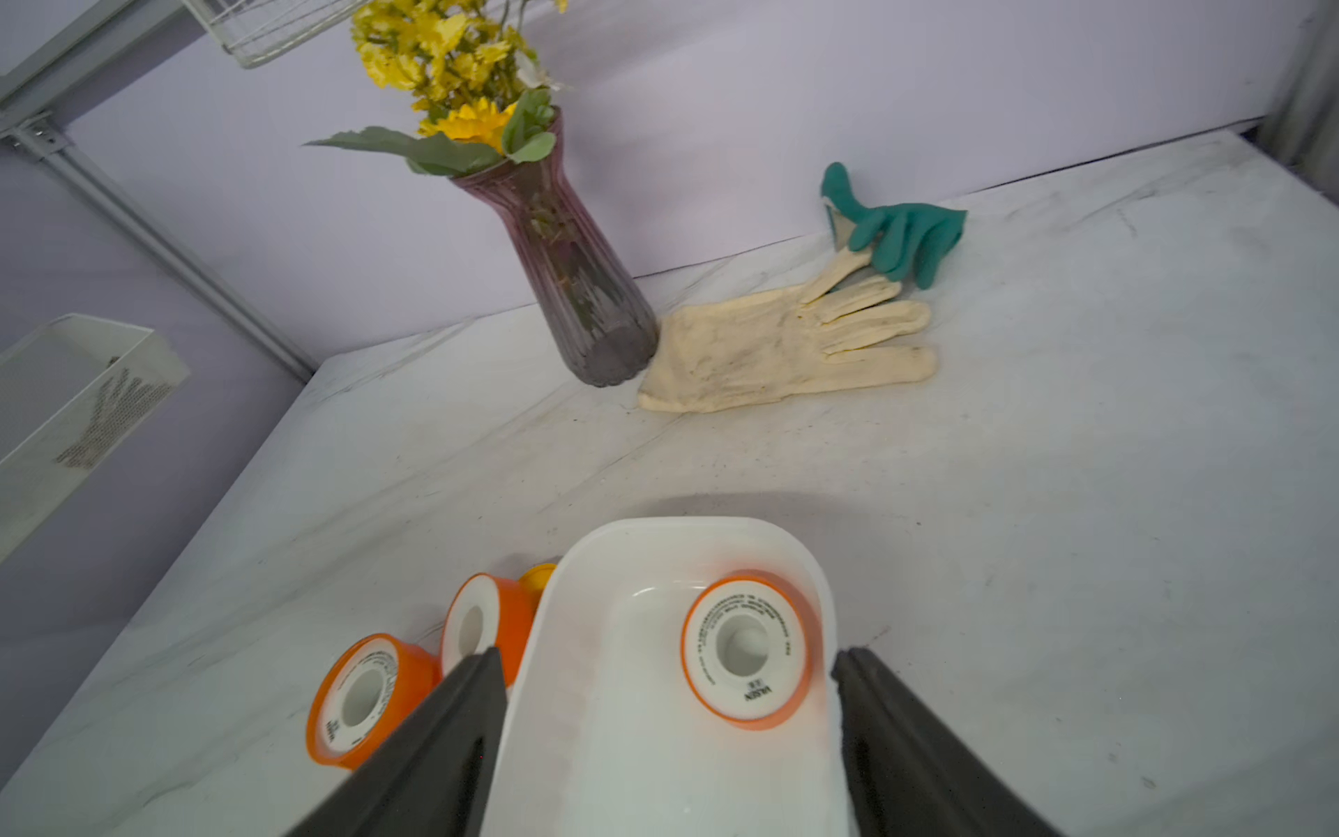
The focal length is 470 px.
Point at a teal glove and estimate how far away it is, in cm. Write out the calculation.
Position in the image: (918, 231)
Endpoints: (829, 207), (946, 253)
Span in pixels = sqrt((946 - 829)^2 + (253 - 207)^2) = 126 px
Physical span ≈ 10.9 cm
Depth = focal length * physical span / span in pixels = 470 * 10.9 / 126 = 40.7 cm
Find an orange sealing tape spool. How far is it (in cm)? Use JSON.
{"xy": [490, 614], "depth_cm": 30.8}
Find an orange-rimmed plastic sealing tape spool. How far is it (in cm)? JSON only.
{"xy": [383, 675], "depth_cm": 30.8}
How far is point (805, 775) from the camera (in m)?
0.236
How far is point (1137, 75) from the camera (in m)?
0.383
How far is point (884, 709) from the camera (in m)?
0.077
